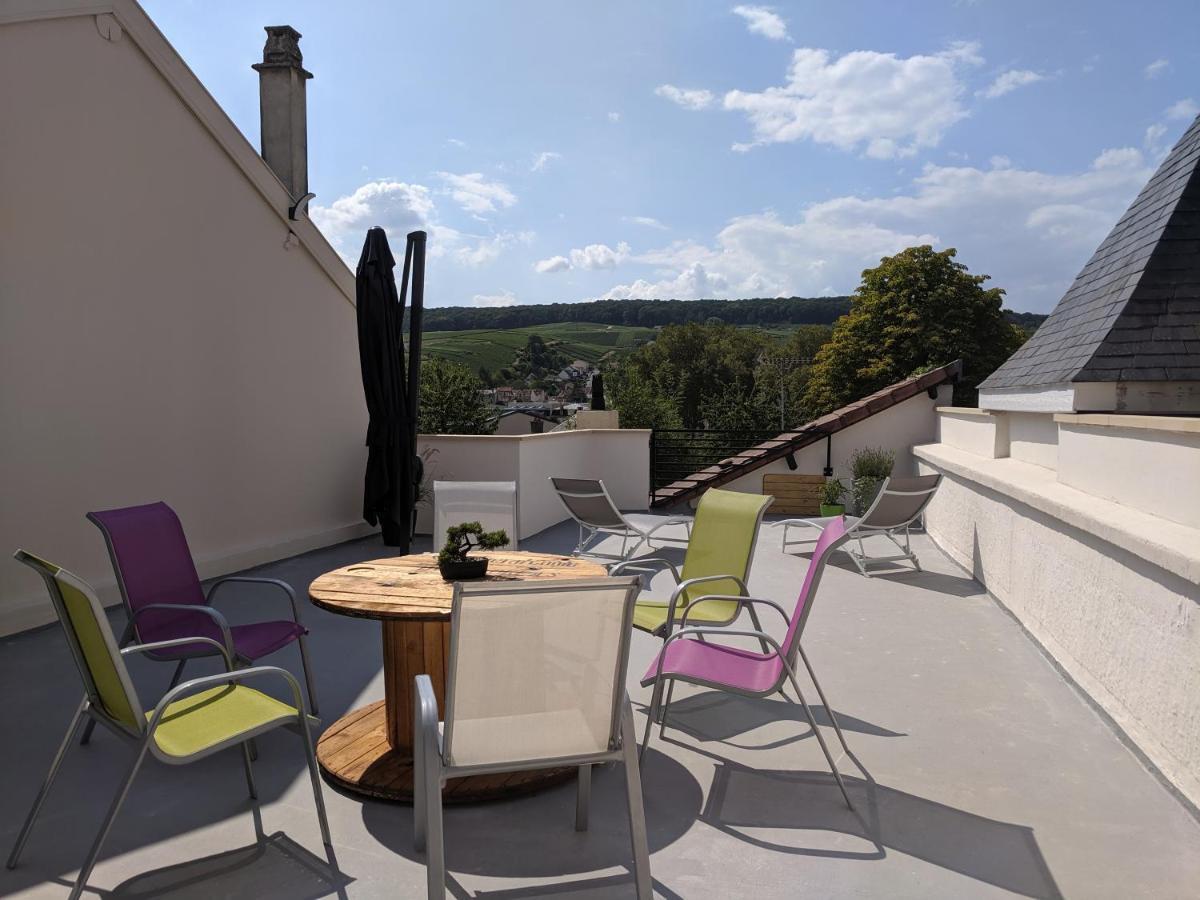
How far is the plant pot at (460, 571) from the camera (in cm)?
319.3
